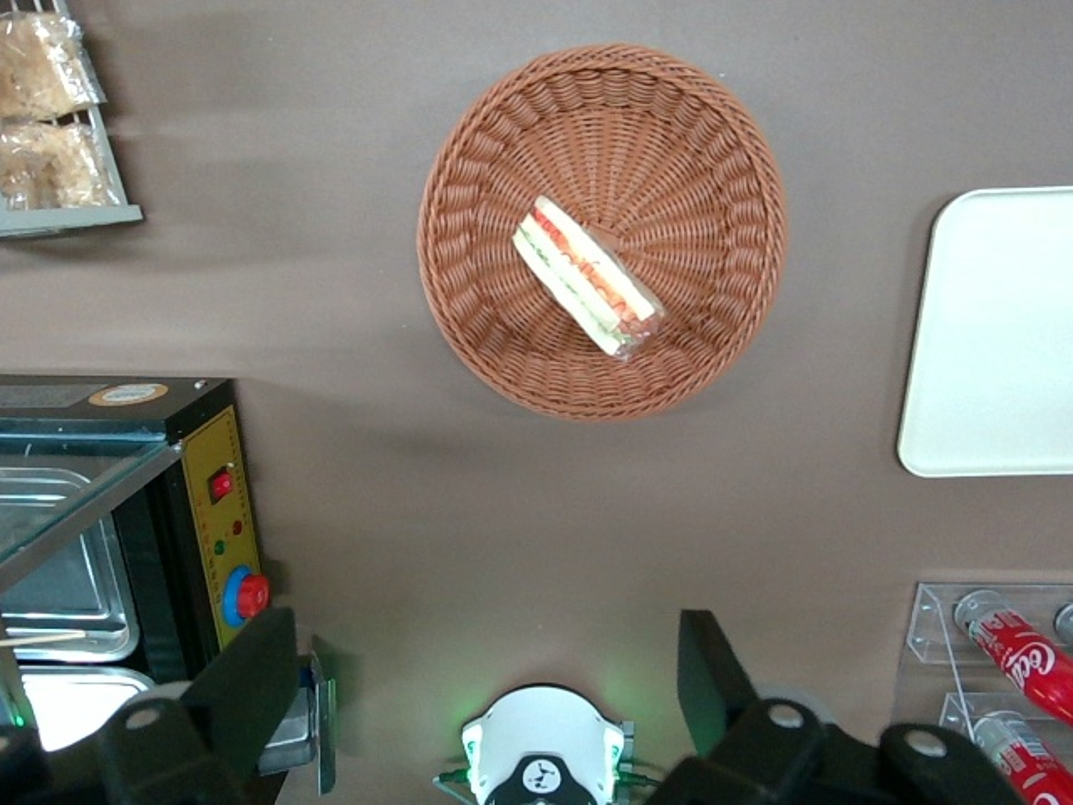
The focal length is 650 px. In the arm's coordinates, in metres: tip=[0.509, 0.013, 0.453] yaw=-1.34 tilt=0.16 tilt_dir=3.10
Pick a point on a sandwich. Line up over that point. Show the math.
Sandwich: at (585, 277)
Where the gripper would land: (545, 315)
Error right in the image ≈ 0.034 m
Error up in the image ≈ 0.043 m
Image right, in the arm's axes = (cos(yaw), sin(yaw)) = (cos(-1.34), sin(-1.34)) = (0.229, -0.973)
Image up, in the arm's axes = (-sin(yaw), cos(yaw)) = (0.973, 0.229)
Move = error right × image right + error up × image up = 0.034 × (0.229, -0.973) + 0.043 × (0.973, 0.229) = (0.050, -0.023) m
Goal = tip + move = (0.509, 0.013) + (0.050, -0.023) = (0.559, -0.010) m
Distance to move = √(0.050² + (-0.023)²) = 0.055 m
Lined up before the move (within 0.02 m)? 0.055 ≥ 0.02, so no
